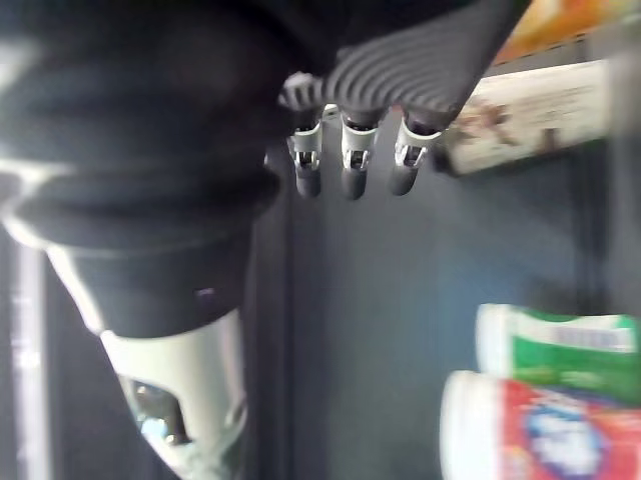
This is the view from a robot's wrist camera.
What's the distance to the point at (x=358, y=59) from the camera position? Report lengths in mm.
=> 60 mm, roughly.
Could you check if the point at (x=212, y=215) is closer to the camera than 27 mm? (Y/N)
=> N
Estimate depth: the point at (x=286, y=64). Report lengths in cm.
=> The depth is 5.3 cm.
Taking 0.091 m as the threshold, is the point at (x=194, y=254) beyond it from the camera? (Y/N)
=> N
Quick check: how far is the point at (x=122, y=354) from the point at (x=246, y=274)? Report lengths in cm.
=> approx 3.5 cm
